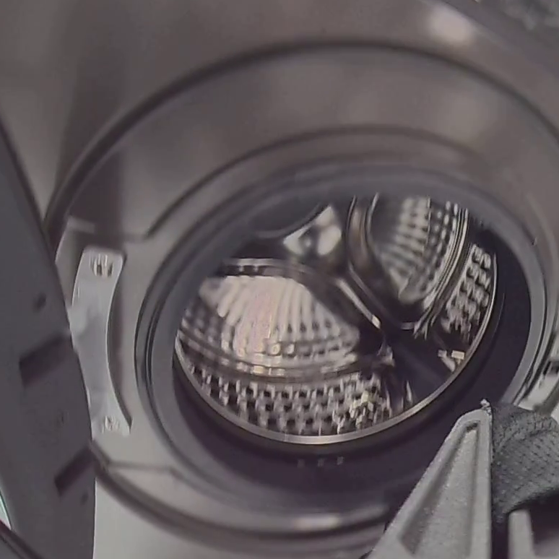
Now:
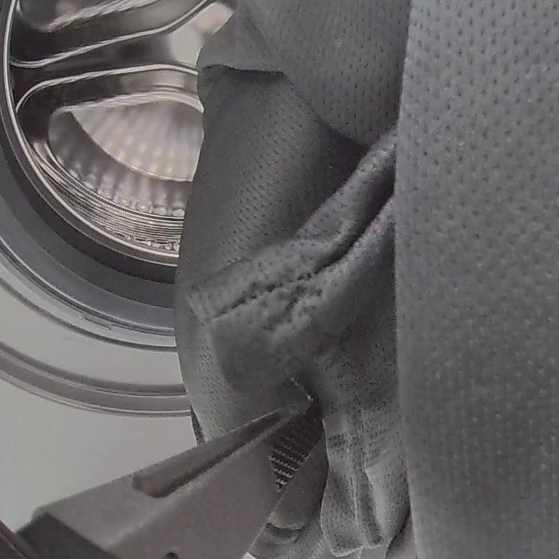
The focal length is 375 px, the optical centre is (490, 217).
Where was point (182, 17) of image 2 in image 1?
[293, 223]
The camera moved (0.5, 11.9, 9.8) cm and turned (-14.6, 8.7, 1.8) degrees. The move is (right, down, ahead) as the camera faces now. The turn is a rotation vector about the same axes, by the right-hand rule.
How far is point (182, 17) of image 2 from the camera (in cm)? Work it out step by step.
Same point in image 1: (293, 223)
Lens distortion: too large to triangulate
Estimated depth ≈ 29.5 cm
